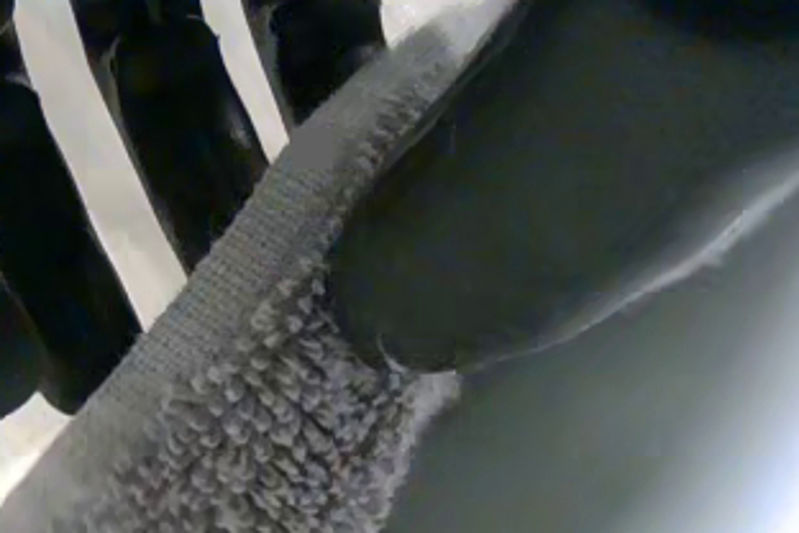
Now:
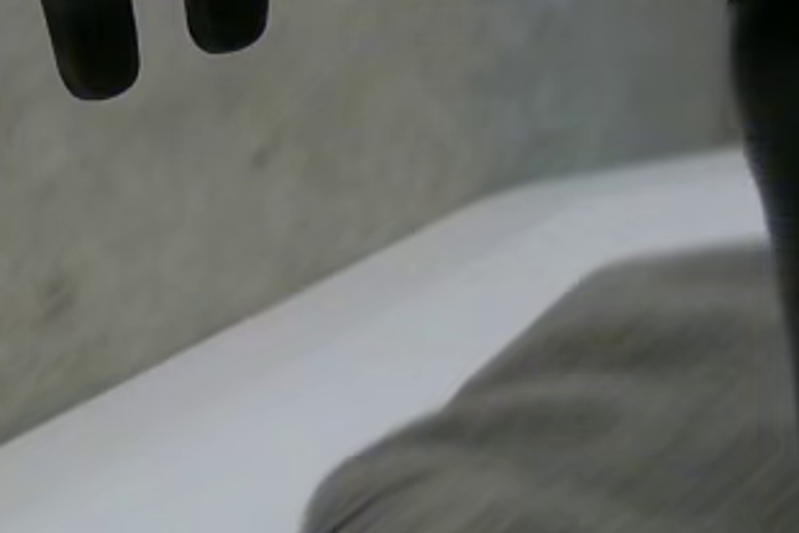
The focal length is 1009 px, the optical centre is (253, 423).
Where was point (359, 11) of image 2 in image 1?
out of view
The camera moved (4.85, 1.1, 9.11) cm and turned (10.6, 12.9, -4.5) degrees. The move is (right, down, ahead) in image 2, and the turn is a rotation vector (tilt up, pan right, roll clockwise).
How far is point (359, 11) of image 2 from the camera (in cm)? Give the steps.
In image 1: out of view, so can't triangulate
Estimated depth ≈ 82.0 cm
